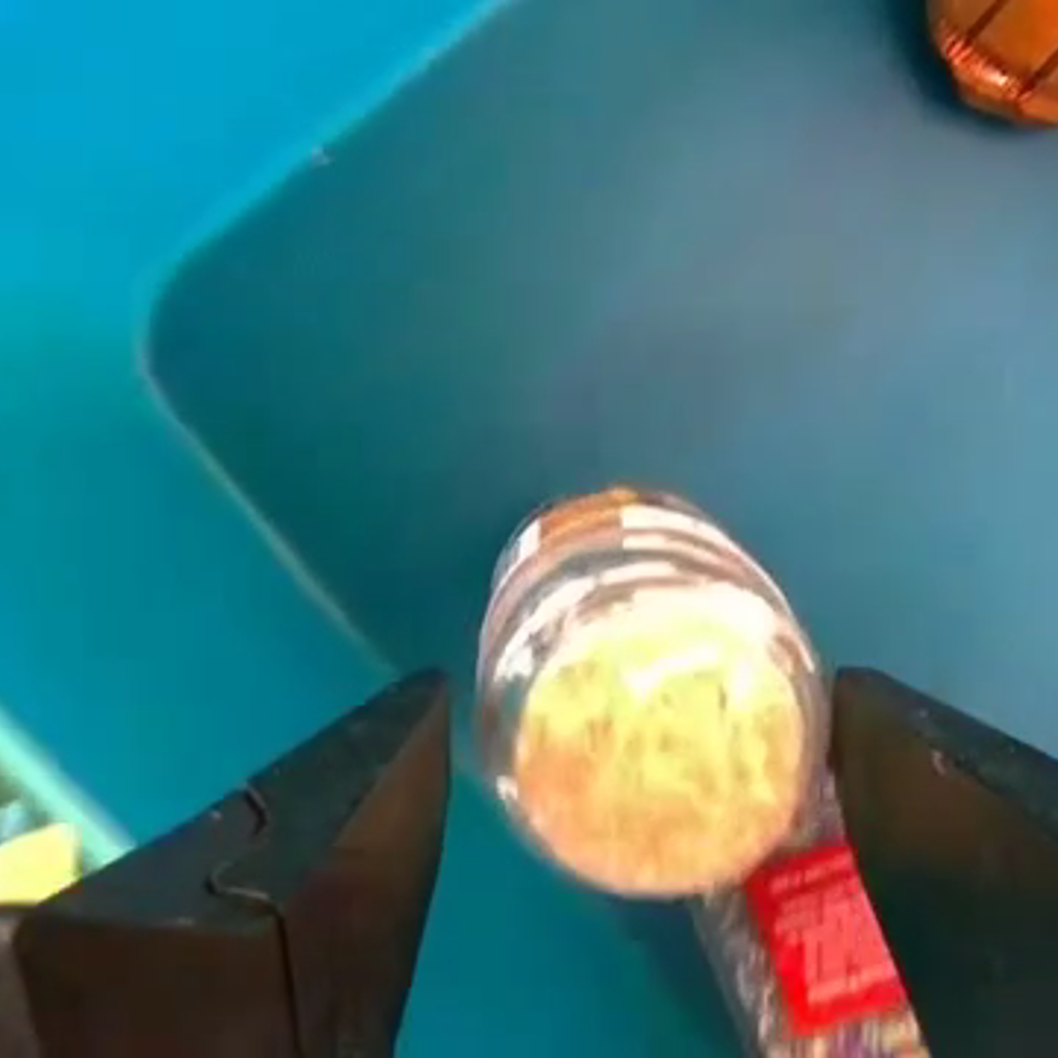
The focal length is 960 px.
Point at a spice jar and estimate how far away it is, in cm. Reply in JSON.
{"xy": [653, 695], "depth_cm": 9.3}
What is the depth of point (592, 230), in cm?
14.4
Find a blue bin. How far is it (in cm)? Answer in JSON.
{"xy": [210, 289], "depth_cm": 14.4}
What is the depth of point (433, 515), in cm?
15.2
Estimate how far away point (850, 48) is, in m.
0.140
